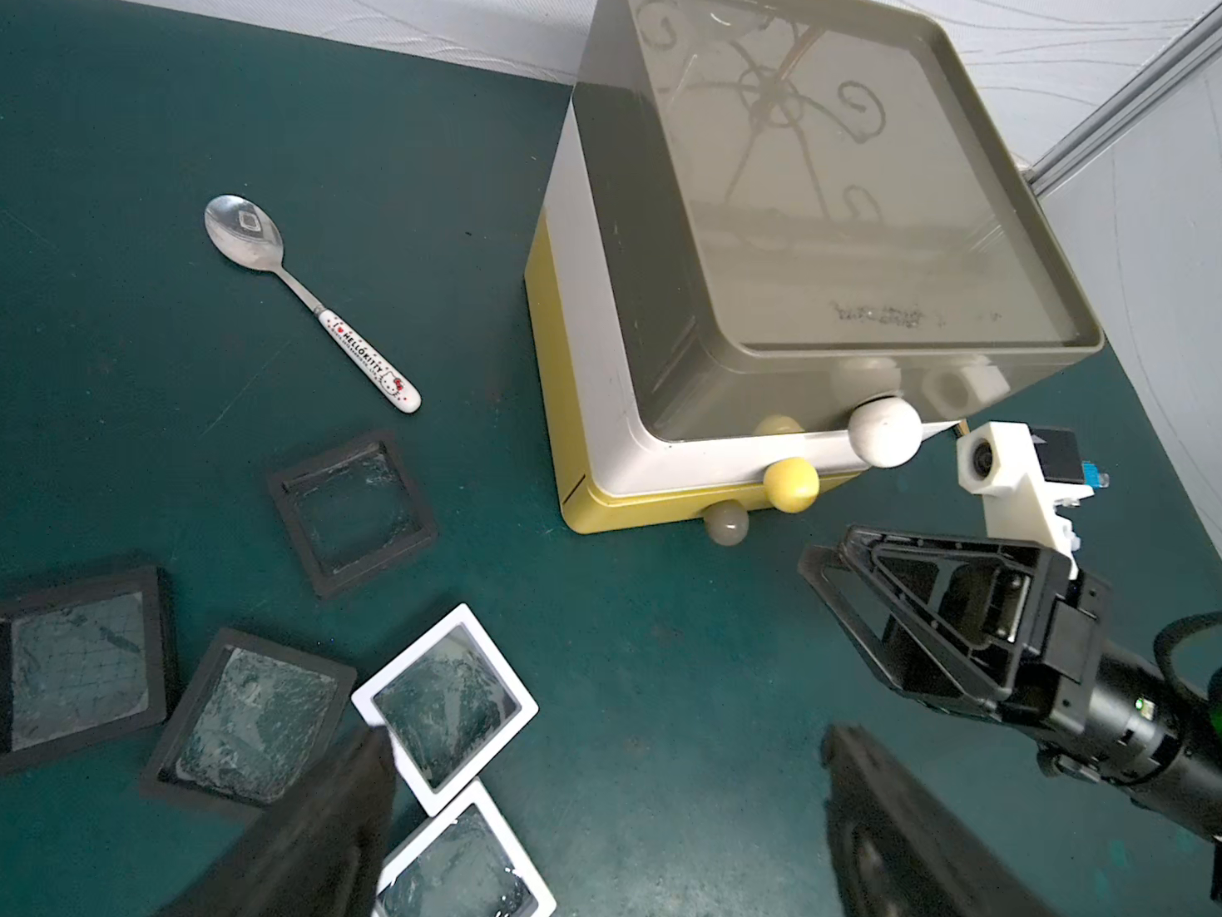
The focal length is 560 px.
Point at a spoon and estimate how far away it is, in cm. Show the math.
Location: (244, 233)
Opposite edges: (211, 200), (418, 407)
Size in pixels = √((418 - 211)² + (407 - 200)²) = 293 px
Real size ≈ 17.5 cm
Distance from the camera = focal length × real size / size in pixels = 560 × 17.5 / 293 = 33.4 cm
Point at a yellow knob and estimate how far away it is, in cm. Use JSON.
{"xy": [793, 475], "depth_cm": 28.8}
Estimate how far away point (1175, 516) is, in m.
0.572
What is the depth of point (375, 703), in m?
0.290
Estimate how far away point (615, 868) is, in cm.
30.0
